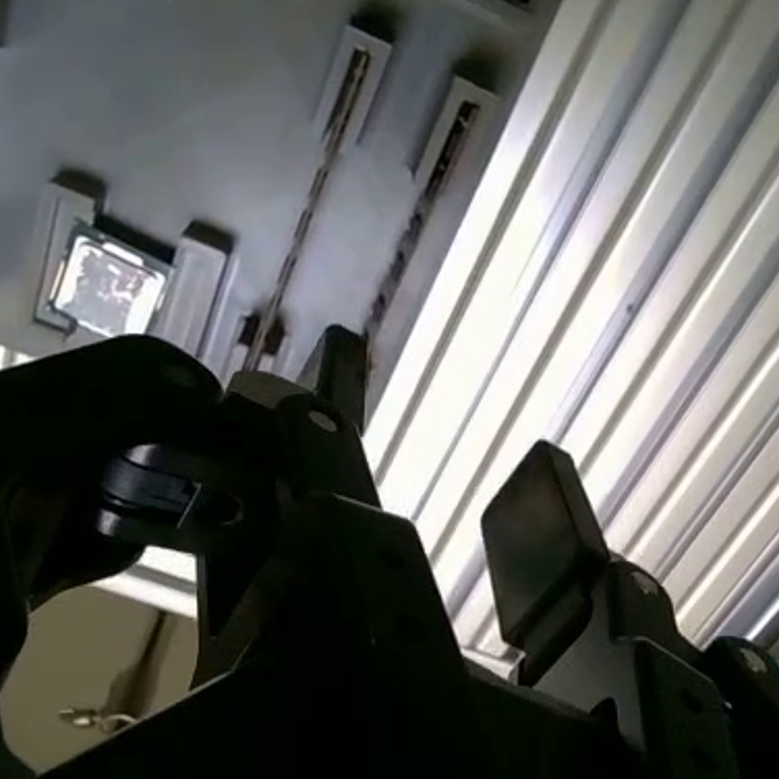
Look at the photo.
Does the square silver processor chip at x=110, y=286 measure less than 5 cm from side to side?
yes
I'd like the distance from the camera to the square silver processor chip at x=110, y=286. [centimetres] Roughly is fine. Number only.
29
